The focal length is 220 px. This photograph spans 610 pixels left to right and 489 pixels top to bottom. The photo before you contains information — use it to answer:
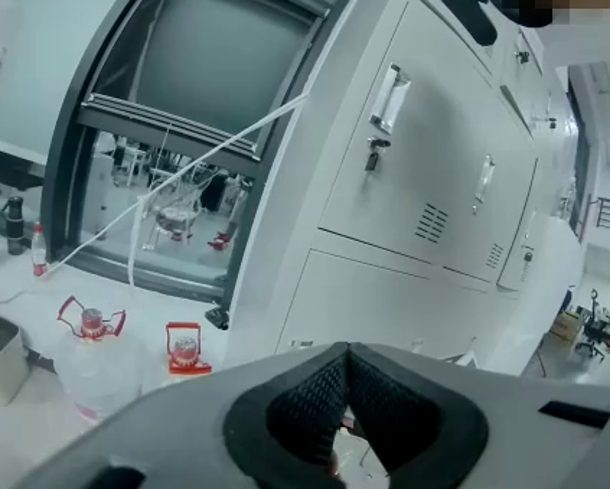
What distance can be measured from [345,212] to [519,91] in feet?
1.952

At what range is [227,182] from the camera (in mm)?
1326

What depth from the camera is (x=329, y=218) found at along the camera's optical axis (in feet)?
0.971

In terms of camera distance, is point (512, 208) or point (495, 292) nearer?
point (512, 208)

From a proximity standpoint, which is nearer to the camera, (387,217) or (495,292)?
(387,217)

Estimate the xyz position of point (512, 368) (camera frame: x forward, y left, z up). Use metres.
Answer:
(0.639, -0.904, -0.587)

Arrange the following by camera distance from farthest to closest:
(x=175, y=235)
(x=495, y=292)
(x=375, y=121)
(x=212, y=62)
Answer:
(x=175, y=235), (x=212, y=62), (x=495, y=292), (x=375, y=121)

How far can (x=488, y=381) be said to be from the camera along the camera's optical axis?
0.055 meters

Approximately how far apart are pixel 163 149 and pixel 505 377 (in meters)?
1.089

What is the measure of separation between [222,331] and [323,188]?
0.818m

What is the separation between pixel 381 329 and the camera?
385 millimetres

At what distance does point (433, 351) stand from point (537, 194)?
60.0 cm

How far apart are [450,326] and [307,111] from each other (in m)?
0.658

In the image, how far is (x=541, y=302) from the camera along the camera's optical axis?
0.570 meters

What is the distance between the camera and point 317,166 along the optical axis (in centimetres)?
27.2

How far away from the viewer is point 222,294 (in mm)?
1051

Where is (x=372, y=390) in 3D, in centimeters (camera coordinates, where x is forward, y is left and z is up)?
(8.1, -2.7, -6.3)

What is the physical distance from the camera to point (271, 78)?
0.874m

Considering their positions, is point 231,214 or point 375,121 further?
point 231,214

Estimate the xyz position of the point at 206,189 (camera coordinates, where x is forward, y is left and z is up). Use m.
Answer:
(1.374, 0.644, 0.349)

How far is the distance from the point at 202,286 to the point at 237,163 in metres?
0.595

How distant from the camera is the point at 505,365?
1.956 feet

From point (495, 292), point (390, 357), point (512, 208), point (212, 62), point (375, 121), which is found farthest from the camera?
point (212, 62)
